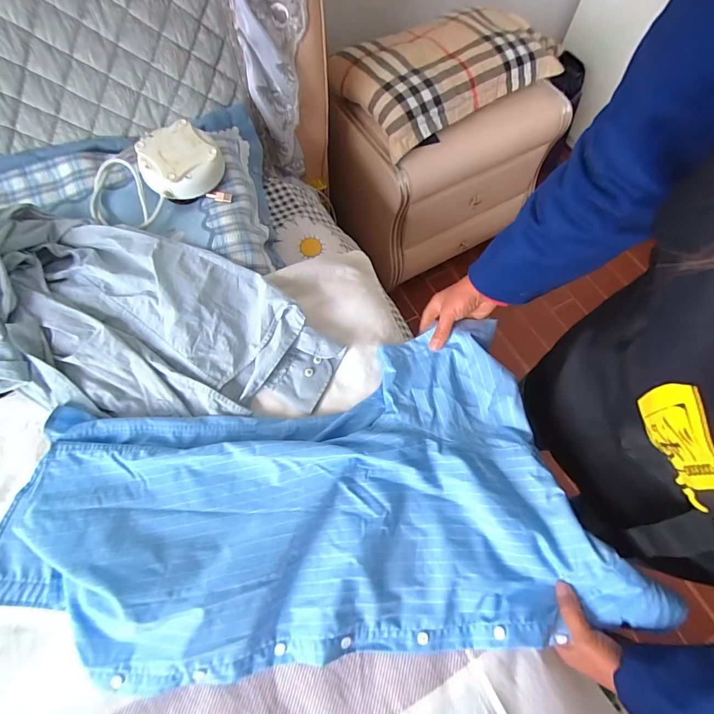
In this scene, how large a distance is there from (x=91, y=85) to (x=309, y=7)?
38.1cm

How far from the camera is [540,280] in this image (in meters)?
0.44

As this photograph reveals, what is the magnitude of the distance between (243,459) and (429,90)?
0.84 metres

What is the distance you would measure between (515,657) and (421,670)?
0.10 meters

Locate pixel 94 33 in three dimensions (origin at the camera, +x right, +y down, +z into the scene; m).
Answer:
(-0.371, -0.458, 0.558)

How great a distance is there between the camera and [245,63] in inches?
26.92

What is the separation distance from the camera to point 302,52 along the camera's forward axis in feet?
2.31

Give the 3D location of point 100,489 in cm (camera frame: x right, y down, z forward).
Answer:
(-30.1, 15.5, 46.2)

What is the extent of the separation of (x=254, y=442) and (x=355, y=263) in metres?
0.33

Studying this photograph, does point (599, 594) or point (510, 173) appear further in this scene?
point (510, 173)

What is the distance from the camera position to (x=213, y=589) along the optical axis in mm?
403

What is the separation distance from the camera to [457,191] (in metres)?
1.03

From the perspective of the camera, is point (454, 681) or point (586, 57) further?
point (586, 57)

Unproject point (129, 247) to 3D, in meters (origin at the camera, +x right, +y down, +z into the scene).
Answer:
(-0.305, -0.146, 0.528)

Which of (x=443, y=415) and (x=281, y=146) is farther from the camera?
(x=281, y=146)

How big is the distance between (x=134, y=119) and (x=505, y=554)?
2.736ft

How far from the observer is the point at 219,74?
665 mm

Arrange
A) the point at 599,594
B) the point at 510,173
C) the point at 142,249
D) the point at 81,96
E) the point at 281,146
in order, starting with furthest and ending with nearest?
the point at 510,173 > the point at 281,146 > the point at 81,96 > the point at 142,249 > the point at 599,594

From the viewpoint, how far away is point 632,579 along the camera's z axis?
0.40 meters

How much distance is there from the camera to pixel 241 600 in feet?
1.34

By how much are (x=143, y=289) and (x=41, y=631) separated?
0.40 m

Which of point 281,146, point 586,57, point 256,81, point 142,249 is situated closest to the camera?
point 142,249

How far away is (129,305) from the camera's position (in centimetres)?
51.7
